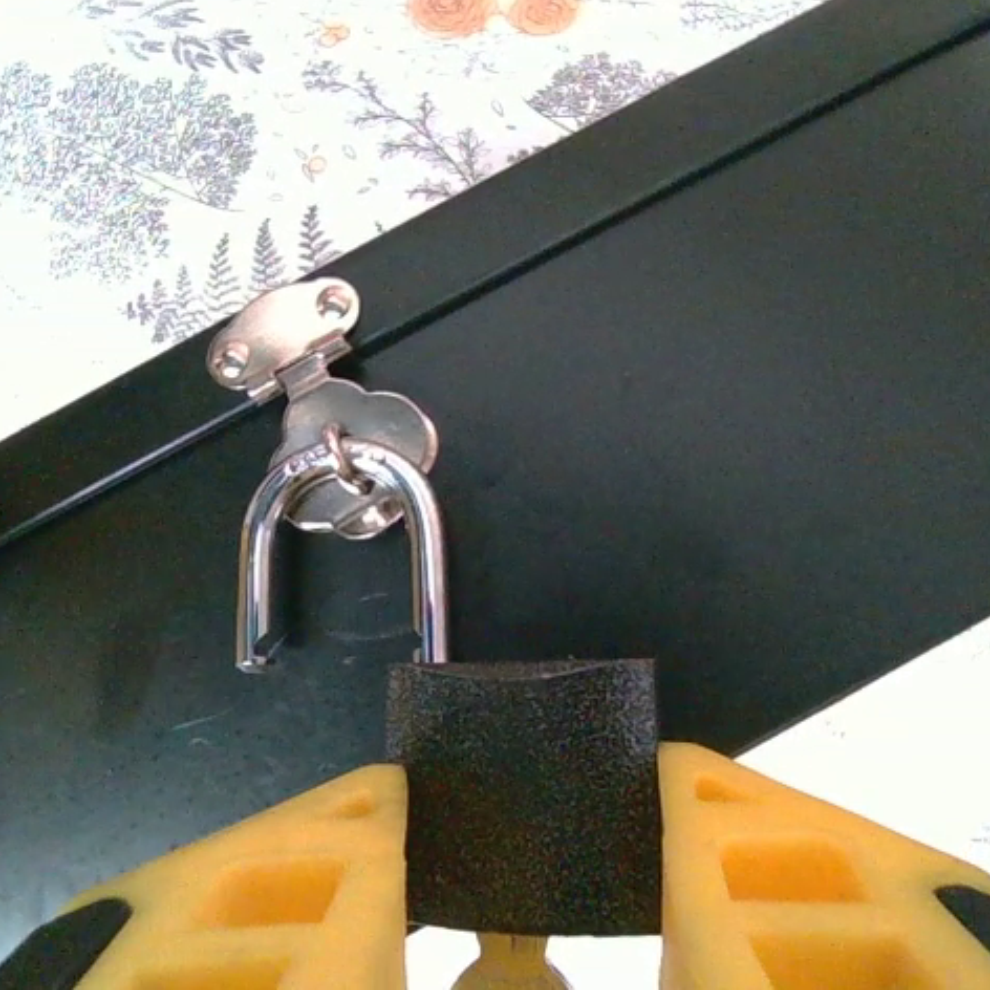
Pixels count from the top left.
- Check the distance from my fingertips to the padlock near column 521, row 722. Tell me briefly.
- Close to 0.8 centimetres.
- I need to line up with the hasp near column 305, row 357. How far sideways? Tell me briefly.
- About 3.2 centimetres left.
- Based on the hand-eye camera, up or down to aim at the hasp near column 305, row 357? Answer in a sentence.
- It has to go up to point at the hasp near column 305, row 357.
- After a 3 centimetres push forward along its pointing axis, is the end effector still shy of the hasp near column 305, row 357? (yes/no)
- yes
